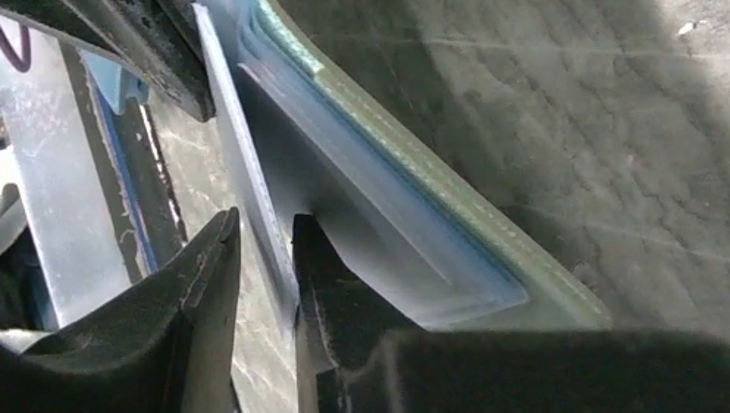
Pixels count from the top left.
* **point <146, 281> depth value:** 10 cm
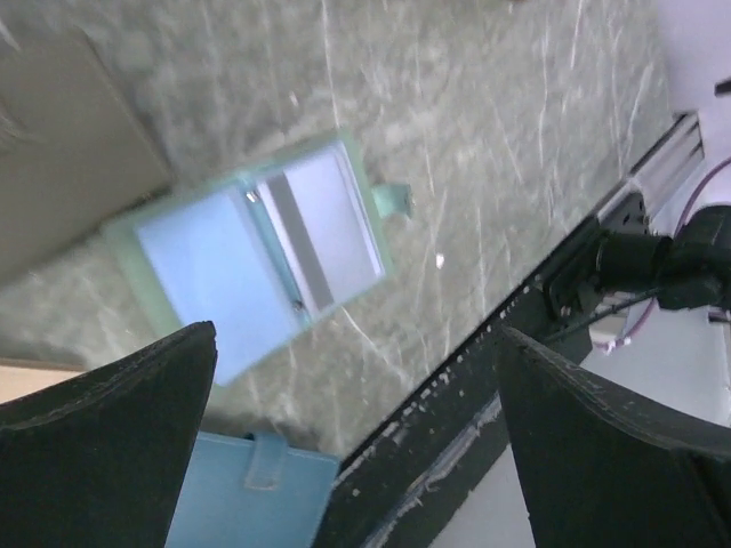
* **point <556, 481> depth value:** 10 cm
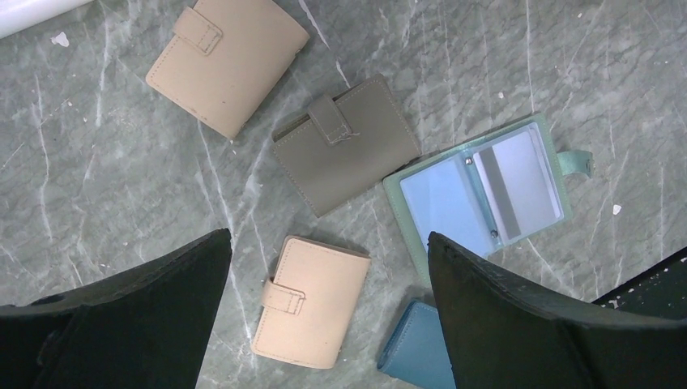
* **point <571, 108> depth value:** 32 cm
